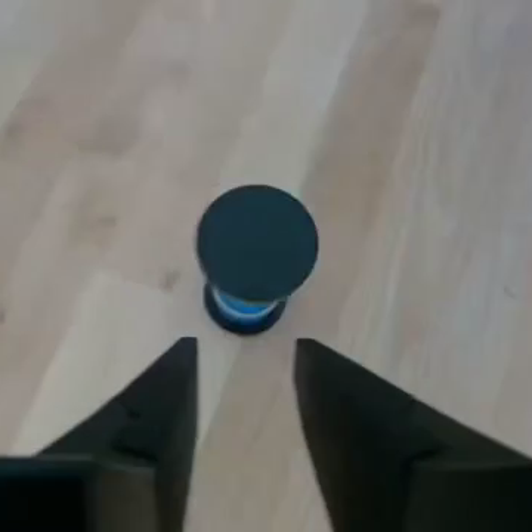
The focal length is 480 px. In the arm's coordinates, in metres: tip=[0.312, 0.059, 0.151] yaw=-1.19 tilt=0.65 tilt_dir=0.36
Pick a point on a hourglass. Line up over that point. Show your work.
Hourglass: pixel (257, 253)
Spot straight below the gripper: (217, 392)
Gap right in the image: about 0.011 m
Gap up in the image: about 0.043 m
Image right, in the arm's axes = (cos(yaw), sin(yaw)) = (cos(-1.19), sin(-1.19)) = (0.372, -0.928)
Image up, in the arm's axes = (-sin(yaw), cos(yaw)) = (0.928, 0.372)
Move = gap right * image right + gap up * image up = 0.011 * (0.372, -0.928) + 0.043 * (0.928, 0.372) = (0.044, 0.006) m
New position = tip + move = (0.312, 0.059) + (0.044, 0.006) = (0.356, 0.065) m
Distance to move = sqrt(0.044^2 + 0.006^2) = 0.044 m
Lined up before moving (within 0.02 m)? 0.044 >= 0.02, so no
